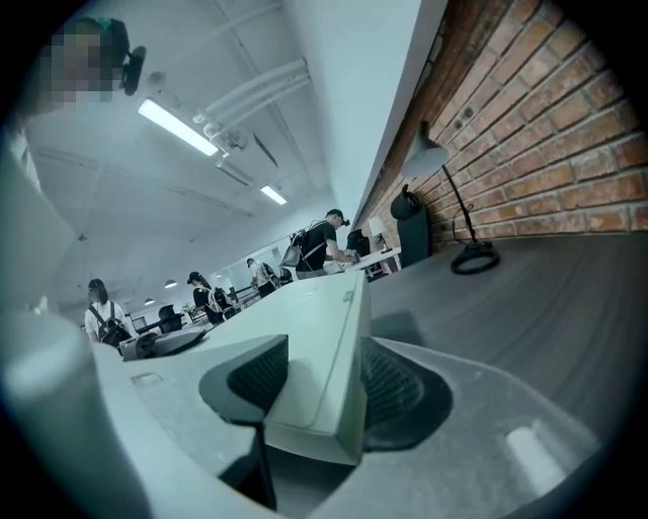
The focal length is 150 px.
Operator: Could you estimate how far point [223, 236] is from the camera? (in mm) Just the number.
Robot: 4925
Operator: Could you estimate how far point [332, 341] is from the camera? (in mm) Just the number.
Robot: 109
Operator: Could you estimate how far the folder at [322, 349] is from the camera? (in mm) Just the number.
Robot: 105
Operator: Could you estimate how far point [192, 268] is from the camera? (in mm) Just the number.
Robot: 4682
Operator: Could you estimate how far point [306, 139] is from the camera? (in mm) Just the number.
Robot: 2423
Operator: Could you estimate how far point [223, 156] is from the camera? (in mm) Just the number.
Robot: 1706
